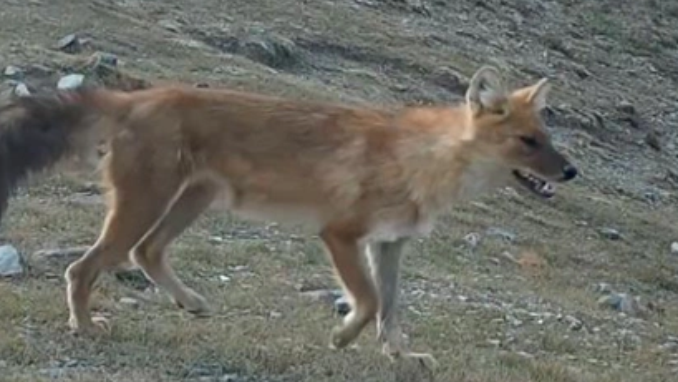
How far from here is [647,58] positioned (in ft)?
107

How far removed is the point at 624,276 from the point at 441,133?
620 centimetres

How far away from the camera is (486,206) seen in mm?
19116

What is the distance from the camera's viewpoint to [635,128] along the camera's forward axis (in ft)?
88.9

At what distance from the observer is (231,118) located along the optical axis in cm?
1165

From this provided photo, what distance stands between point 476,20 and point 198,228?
1677 cm

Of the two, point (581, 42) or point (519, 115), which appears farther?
point (581, 42)

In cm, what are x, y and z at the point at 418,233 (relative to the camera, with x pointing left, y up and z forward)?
(-50, -26, 1190)

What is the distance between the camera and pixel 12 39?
2071 centimetres

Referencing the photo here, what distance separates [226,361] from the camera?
10.8 metres

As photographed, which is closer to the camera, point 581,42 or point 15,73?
point 15,73

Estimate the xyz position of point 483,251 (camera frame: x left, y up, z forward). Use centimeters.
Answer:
(-129, -54, 1706)

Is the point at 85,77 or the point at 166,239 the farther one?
the point at 85,77

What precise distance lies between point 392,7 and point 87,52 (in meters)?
10.5

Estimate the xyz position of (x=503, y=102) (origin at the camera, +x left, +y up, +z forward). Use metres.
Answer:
(-1.06, 0.57, 12.30)

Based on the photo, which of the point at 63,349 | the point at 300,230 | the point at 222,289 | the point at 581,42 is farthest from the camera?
the point at 581,42

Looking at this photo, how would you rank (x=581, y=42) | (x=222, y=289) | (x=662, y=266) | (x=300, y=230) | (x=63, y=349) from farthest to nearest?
(x=581, y=42)
(x=662, y=266)
(x=300, y=230)
(x=222, y=289)
(x=63, y=349)

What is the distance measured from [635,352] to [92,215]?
4.40m

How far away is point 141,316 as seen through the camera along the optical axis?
12.0m

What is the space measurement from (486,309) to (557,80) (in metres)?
14.7

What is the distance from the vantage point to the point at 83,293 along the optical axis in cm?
1127

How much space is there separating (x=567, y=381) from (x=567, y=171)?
1518 mm

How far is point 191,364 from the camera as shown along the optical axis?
10.7m
